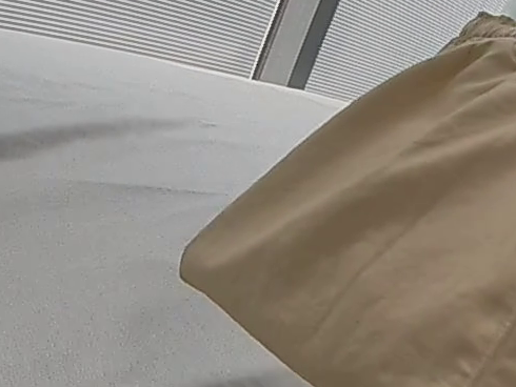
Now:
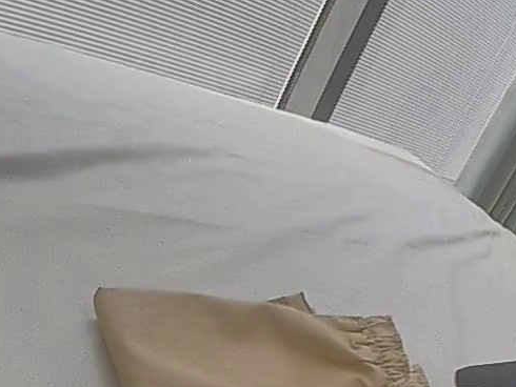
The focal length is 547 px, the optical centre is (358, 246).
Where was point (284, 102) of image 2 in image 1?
[258, 72]
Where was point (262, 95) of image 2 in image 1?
[235, 66]
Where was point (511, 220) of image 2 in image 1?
hidden
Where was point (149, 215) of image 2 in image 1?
[126, 187]
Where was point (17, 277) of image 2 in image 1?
out of view
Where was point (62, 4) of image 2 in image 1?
out of view
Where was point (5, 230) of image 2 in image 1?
out of view
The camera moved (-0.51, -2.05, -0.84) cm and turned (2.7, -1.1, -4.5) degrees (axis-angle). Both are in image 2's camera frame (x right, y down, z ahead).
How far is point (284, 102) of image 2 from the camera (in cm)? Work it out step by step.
In image 1: (258, 72)
Lens distortion: too large to triangulate
Depth by eye ≈ 156.8 cm
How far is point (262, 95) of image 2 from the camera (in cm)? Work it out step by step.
In image 1: (235, 66)
Lens distortion: too large to triangulate
Depth by eye ≈ 153.2 cm
